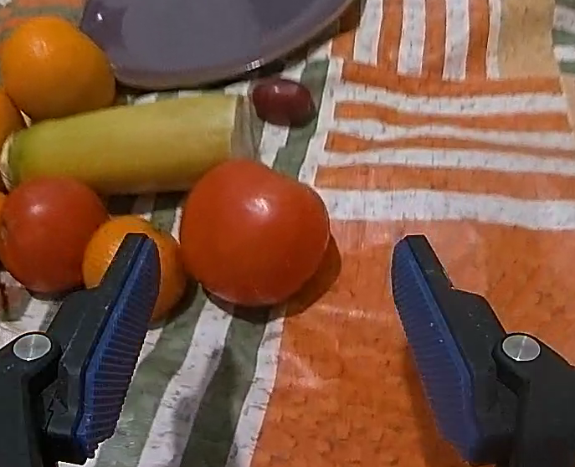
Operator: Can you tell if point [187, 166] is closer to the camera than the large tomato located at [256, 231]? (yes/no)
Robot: no
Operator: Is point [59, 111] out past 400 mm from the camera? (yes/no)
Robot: no
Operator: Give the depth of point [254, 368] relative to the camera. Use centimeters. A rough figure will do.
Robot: 16 cm
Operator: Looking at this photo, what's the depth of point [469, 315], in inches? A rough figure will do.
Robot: 4 in
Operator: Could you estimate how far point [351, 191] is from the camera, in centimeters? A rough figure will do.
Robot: 20 cm
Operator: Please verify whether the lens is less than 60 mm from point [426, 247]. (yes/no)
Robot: no
